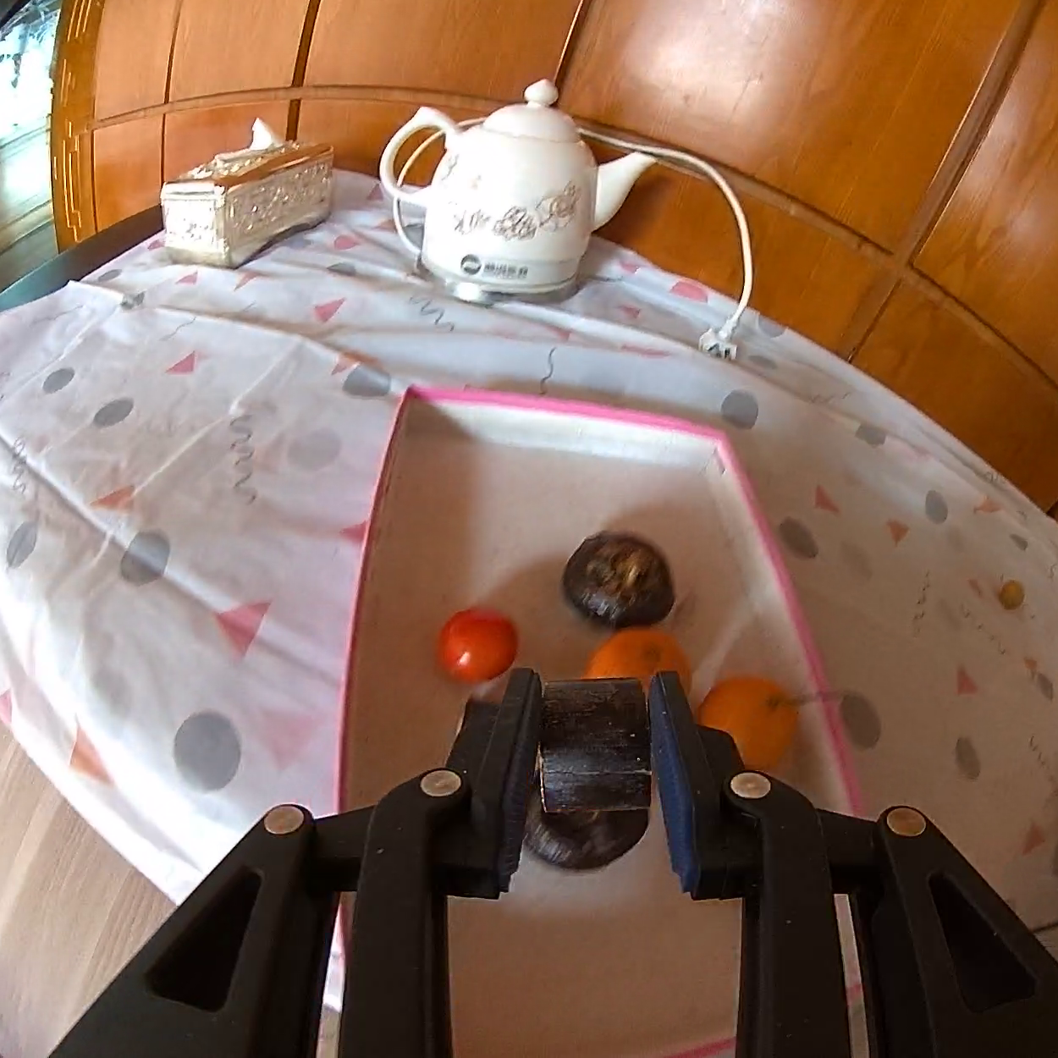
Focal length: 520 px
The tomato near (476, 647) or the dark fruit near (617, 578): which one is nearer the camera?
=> The tomato
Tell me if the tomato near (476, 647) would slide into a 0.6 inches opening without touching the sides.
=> No
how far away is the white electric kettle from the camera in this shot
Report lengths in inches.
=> 13.0 inches
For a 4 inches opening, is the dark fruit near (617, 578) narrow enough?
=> Yes
